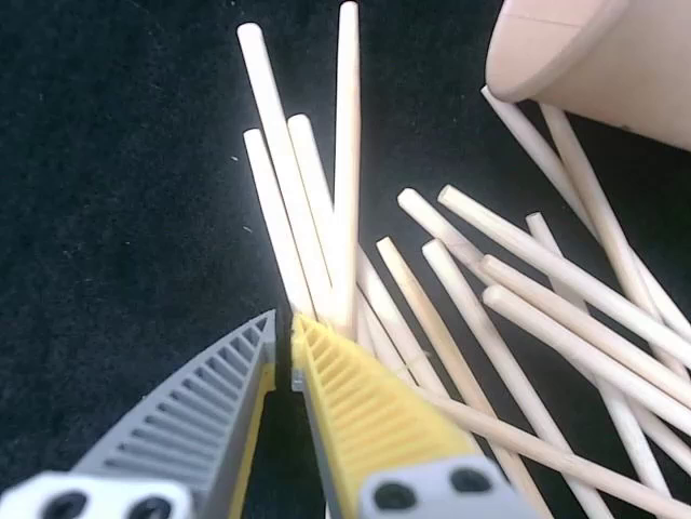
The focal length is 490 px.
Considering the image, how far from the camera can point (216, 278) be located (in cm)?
13.4

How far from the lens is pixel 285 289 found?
13.3 centimetres

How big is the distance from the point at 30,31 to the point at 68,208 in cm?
4.7

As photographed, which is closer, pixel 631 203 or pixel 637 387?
pixel 637 387

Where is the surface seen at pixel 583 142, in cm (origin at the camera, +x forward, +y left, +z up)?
(14.2, -6.9, 3.4)

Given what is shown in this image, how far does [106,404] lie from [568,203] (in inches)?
5.51

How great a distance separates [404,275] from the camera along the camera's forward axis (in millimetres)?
136

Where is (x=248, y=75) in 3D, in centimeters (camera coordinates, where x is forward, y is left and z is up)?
(13.4, 2.6, 5.0)

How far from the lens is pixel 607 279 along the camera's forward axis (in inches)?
5.64

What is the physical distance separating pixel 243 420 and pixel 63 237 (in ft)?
0.240

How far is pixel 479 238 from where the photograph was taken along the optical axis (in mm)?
139

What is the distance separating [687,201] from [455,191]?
0.073 m

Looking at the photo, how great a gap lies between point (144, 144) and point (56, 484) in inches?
3.48

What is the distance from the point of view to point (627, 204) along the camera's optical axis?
0.144 metres

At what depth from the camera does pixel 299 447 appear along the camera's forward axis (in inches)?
5.33

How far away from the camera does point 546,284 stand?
0.141 m

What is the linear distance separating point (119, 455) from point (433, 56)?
0.123m

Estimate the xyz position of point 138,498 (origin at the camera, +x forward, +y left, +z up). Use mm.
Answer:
(70, 29, -34)

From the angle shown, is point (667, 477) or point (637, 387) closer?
point (637, 387)

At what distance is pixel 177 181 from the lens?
0.132m
